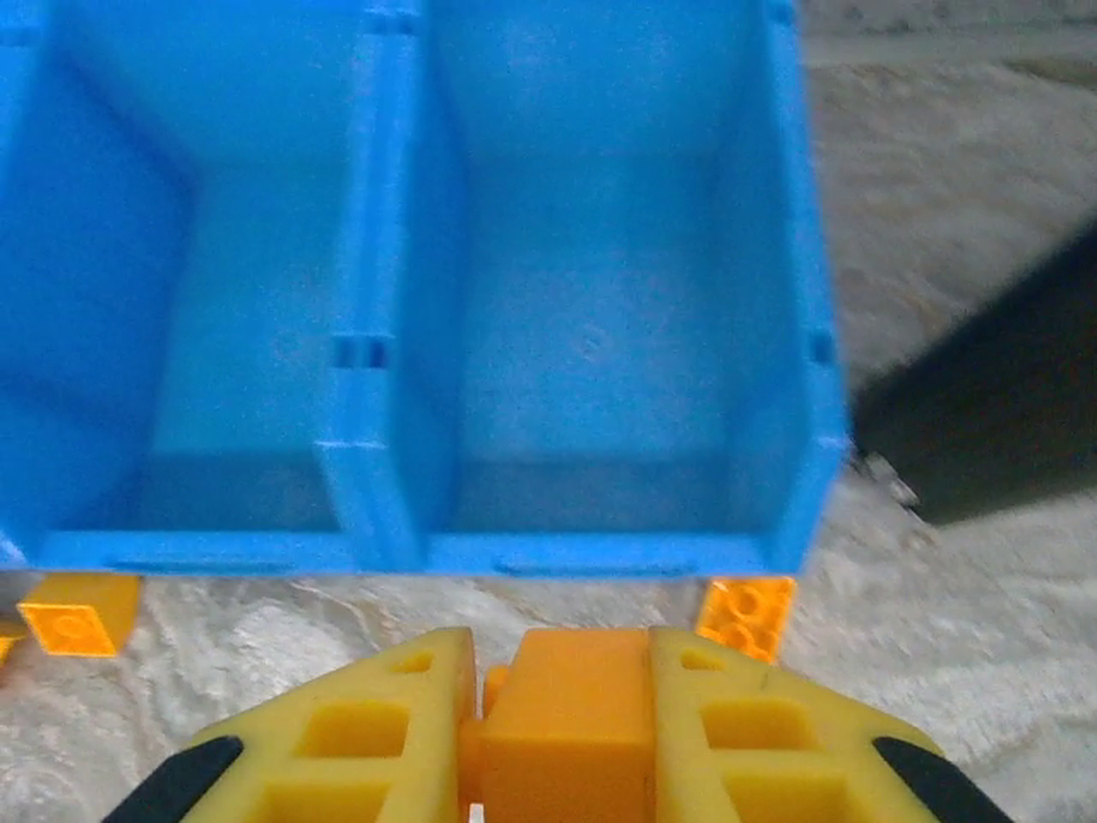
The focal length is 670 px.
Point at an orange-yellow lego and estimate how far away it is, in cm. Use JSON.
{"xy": [744, 612], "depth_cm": 27.5}
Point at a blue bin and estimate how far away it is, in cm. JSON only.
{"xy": [443, 287], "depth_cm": 28.8}
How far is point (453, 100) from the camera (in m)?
0.305
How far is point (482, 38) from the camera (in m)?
0.279
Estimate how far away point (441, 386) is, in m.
0.282
